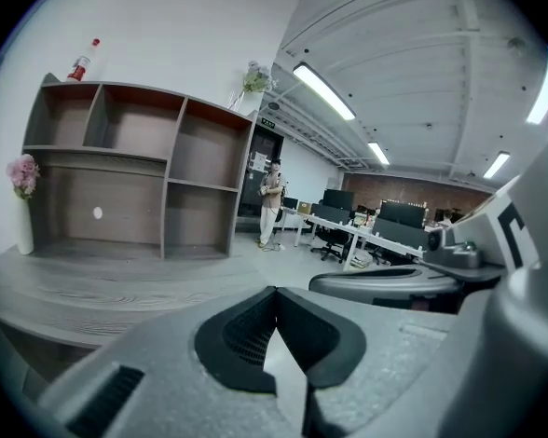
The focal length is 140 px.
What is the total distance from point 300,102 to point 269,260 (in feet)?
9.662

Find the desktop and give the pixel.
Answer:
(90, 291)

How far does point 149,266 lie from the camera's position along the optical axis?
1.133ft

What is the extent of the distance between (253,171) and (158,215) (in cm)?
317.8

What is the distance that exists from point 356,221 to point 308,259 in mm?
1054

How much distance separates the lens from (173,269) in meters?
0.376

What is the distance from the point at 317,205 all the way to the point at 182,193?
7.850 ft

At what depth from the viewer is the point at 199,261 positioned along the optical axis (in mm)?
466

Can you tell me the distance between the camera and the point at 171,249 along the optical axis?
489 millimetres

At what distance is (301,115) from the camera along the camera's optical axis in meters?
2.517

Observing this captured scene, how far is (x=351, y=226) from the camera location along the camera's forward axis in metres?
2.056

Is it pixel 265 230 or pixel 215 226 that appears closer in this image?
pixel 215 226

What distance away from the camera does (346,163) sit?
4.527 meters

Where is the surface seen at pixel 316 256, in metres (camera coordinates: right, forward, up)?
(0.826, 2.618, -0.737)

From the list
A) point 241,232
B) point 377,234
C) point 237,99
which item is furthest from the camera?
point 241,232

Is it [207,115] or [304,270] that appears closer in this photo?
[207,115]

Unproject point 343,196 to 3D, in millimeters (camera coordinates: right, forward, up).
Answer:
(1184, 2242, 395)

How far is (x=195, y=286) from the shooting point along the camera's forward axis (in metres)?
0.339
